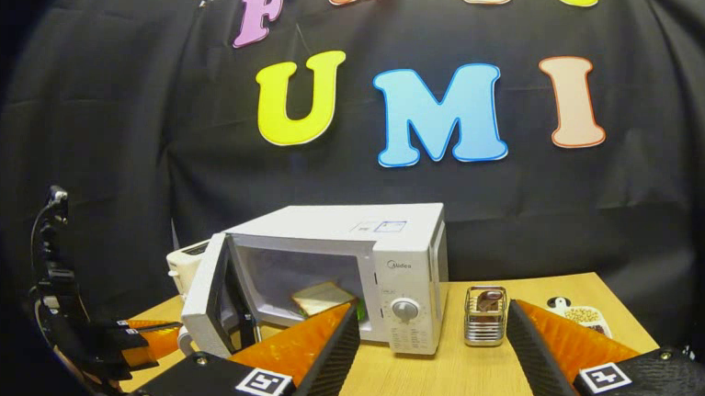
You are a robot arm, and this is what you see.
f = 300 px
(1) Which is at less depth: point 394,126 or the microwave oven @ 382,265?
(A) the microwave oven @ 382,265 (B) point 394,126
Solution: A
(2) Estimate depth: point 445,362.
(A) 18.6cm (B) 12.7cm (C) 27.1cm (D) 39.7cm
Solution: D
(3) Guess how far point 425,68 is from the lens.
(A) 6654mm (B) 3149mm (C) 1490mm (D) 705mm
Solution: D
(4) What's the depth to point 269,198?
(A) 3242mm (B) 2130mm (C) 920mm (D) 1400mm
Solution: C
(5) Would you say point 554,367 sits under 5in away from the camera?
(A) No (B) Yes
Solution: B
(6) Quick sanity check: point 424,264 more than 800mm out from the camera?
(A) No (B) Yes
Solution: A
